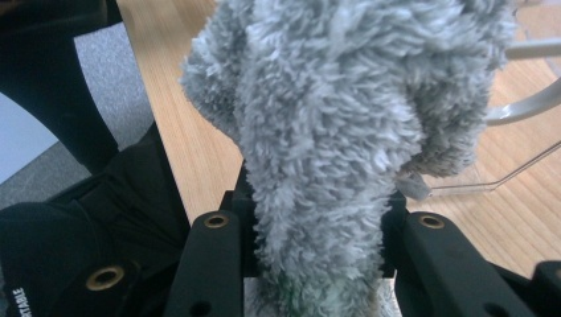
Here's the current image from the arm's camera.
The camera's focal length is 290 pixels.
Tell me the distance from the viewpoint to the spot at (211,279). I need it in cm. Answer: ~5.4 cm
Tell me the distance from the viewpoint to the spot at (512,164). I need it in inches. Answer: ~8.1 in
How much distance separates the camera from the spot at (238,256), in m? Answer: ~0.061 m
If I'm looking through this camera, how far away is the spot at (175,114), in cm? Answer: ~25.8 cm
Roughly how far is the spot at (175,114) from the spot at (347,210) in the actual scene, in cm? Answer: ~22.6 cm
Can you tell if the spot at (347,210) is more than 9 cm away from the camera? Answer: no
